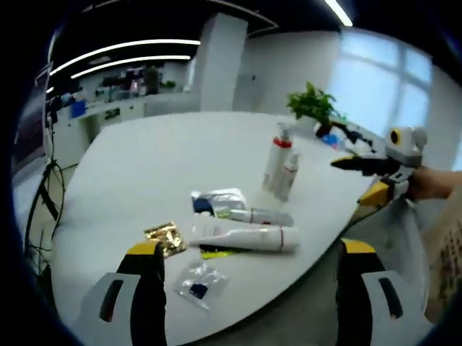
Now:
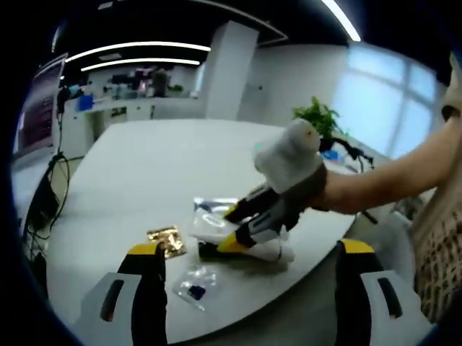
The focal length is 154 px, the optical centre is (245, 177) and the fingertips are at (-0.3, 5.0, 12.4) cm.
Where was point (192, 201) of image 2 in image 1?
[189, 195]
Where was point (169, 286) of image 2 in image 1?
[169, 286]
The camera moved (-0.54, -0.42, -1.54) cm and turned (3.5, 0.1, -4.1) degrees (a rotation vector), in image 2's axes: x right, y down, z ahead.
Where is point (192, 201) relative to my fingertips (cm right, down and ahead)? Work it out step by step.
In image 1: (189, 195)
Lens distortion: small
Without the rotation = (189, 195) rotated by (-3.5, -0.1, 4.1) degrees = (187, 201)
Disparity in x = 187 − 192 = -5 px, too small to triangulate
Estimated depth ≈ 33.7 cm
Right of the camera ≈ -12.4 cm
Down from the camera ≈ 5.5 cm
From the fingertips = (right, down, depth) − fingertips = (-12.4, 5.5, 33.7) − (-0.3, 5.0, 12.4) = (-12.1, 0.5, 21.3) cm
Would the fingertips close on that exact spot? no
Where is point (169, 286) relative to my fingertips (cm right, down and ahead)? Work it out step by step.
In image 1: (169, 286)
Lens distortion: too large to triangulate
Estimated depth ≈ 16.2 cm
Right of the camera ≈ -11.3 cm
Down from the camera ≈ 16.1 cm
From the fingertips = (right, down, depth) − fingertips = (-11.3, 16.1, 16.2) − (-0.3, 5.0, 12.4) = (-11.0, 11.1, 3.8) cm
Would the fingertips close on that exact spot? no
